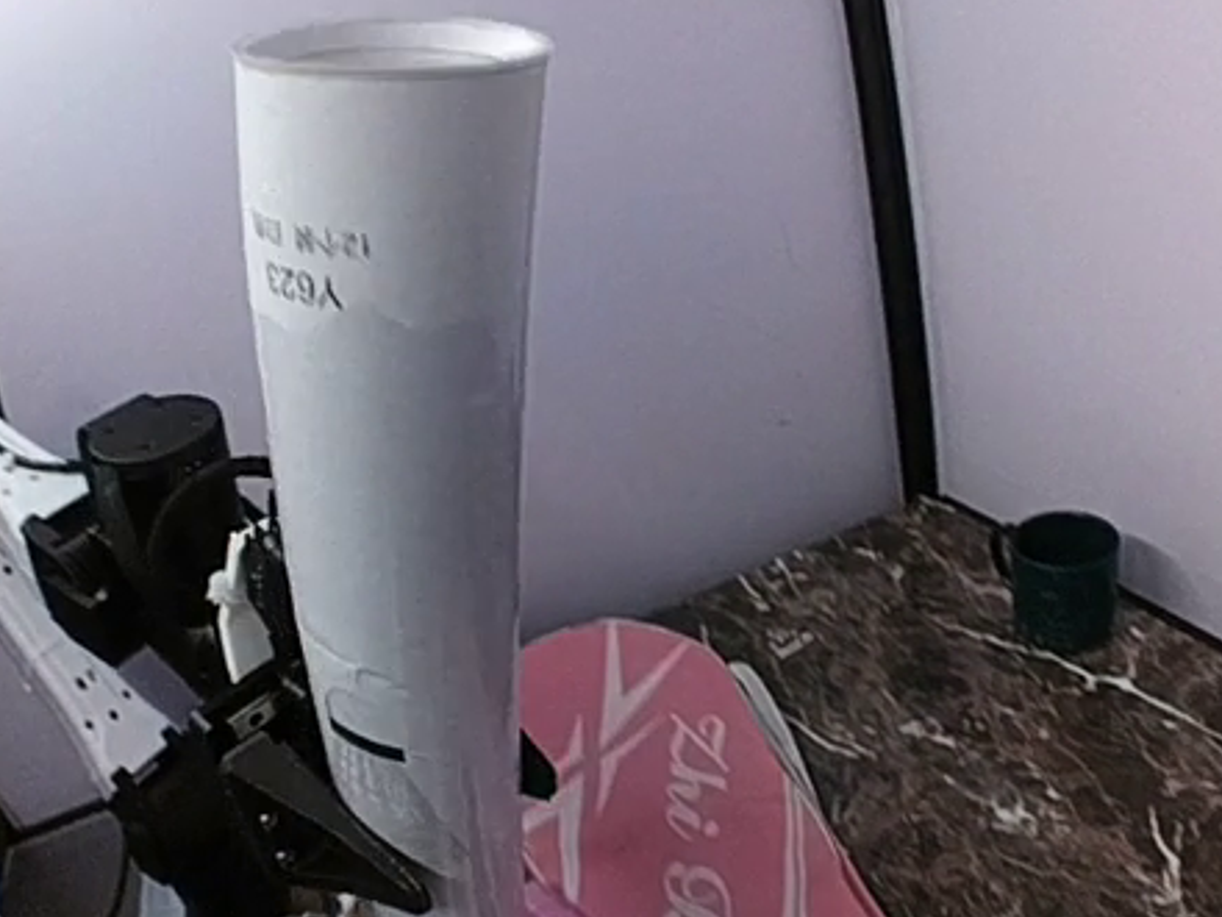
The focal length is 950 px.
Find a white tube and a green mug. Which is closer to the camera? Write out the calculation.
White tube: pixel (390, 137), depth ≈ 15.3 cm
Green mug: pixel (1076, 604), depth ≈ 70.0 cm
Compare the depths: 15.3 < 70.0
Closer to the camera: white tube
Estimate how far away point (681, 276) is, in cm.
85.1
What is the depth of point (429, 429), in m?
0.191
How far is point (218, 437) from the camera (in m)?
0.352
